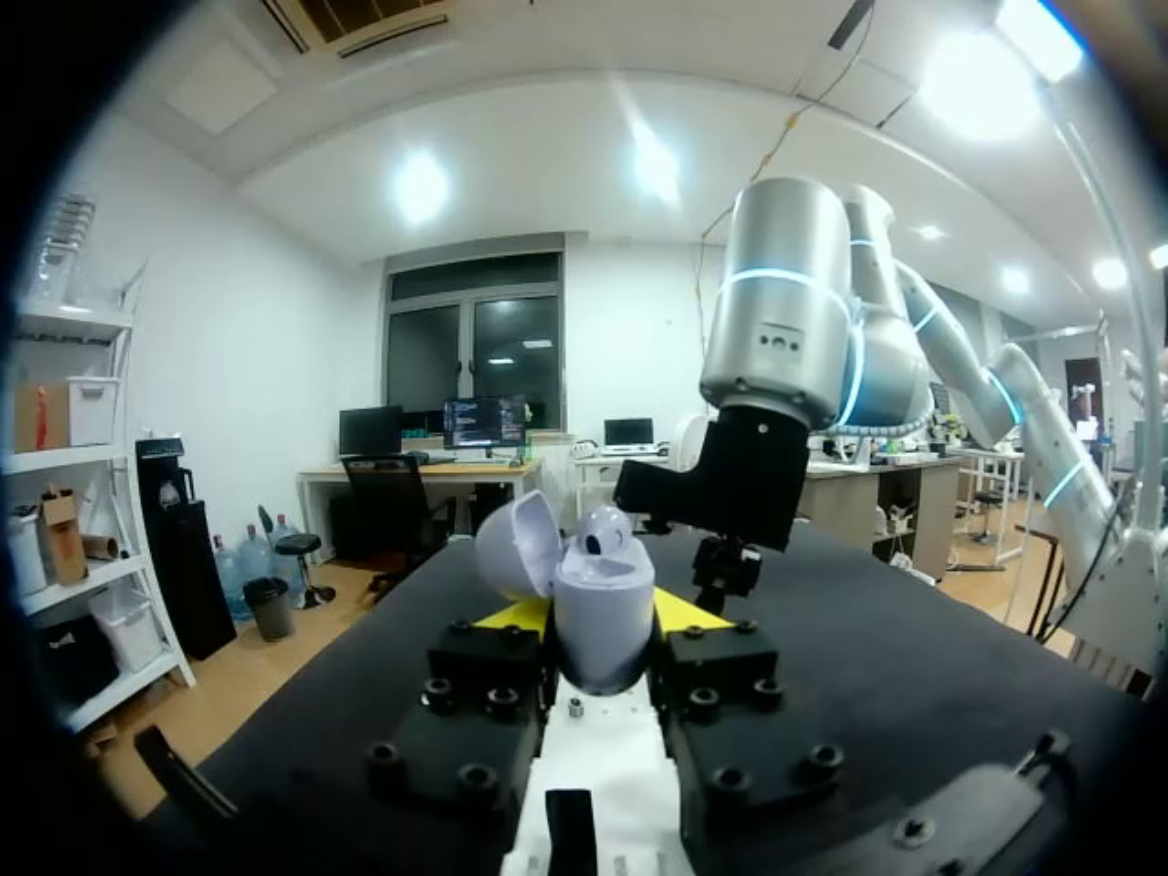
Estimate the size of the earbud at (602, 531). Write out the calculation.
Real size ≈ 1.5 cm
Endpoints: (583, 545), (627, 515)
Apparent size = √((627 - 583)² + (545 - 515)²) = 53 px
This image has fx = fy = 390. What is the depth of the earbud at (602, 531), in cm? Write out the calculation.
Depth = focal length × real size / apparent size = 390 × 1.5 / 53 = 11.0 cm
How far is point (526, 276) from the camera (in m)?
2.90
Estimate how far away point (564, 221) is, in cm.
252.4
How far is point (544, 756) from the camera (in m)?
0.17
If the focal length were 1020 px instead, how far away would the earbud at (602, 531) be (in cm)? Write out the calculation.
Depth = focal length × real size / apparent size = 1020 × 1.5 / 53 = 28.9 cm
